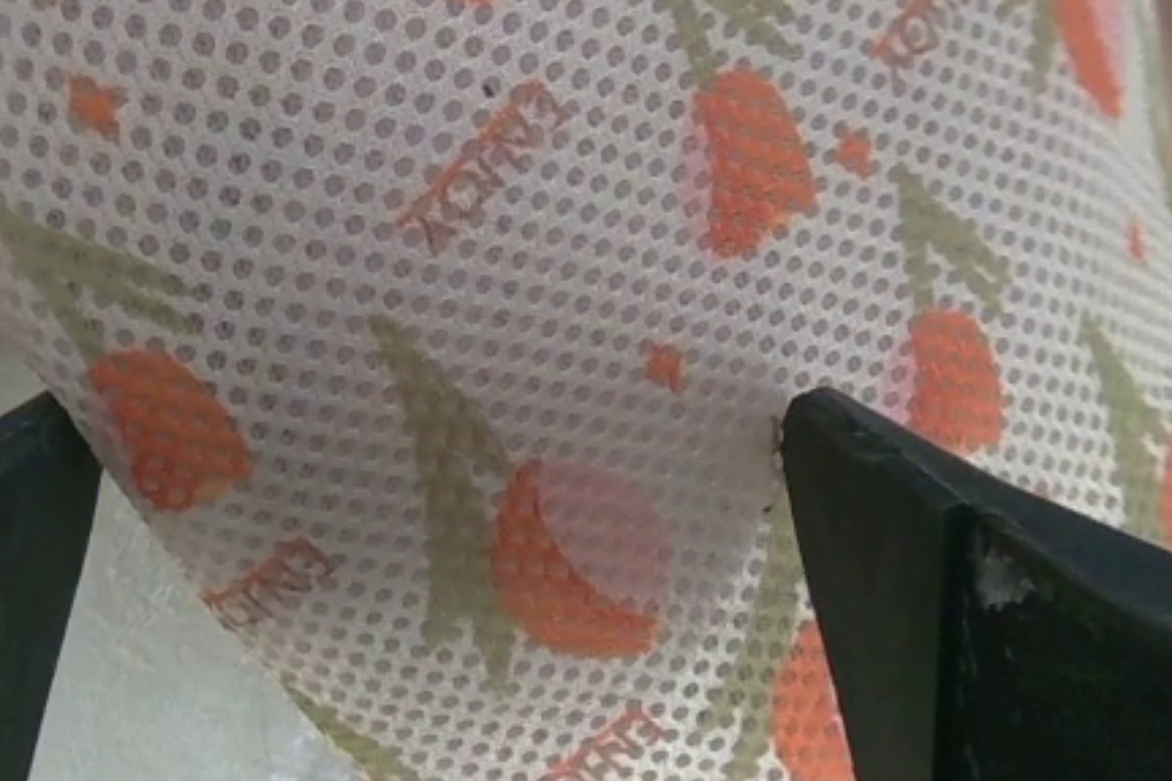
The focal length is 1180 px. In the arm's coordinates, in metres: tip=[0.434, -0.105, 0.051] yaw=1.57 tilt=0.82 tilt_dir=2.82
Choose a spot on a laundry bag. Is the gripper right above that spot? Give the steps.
Laundry bag: pixel (564, 17)
Spot straight below the gripper: (442, 415)
Offset right in the image ≈ 0.007 m
Offset up in the image ≈ 0.048 m
Image right, in the arm's axes = (cos(yaw), sin(yaw)) = (cos(1.57), sin(1.57)) = (0.001, 1.000)
Image up, in the arm's axes = (-sin(yaw), cos(yaw)) = (-1.000, 0.001)
Move = offset right · image right + offset up · image up = 0.007 · (0.001, 1.000) + 0.048 · (-1.000, 0.001) = (-0.048, 0.007) m
New position = tip + move = (0.434, -0.105) + (-0.048, 0.007) = (0.386, -0.098) m
Distance to move = √((-0.048)² + 0.007²) = 0.049 m
Lined up (within 0.02 m)? 0.049 ≥ 0.02, so no
